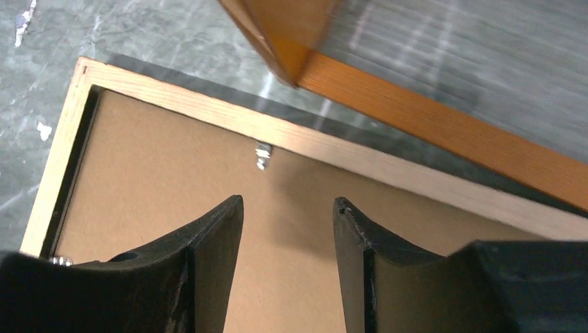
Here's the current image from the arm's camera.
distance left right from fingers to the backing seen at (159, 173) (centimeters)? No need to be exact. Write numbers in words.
left by eight centimetres
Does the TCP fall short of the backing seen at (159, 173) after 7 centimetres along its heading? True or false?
false
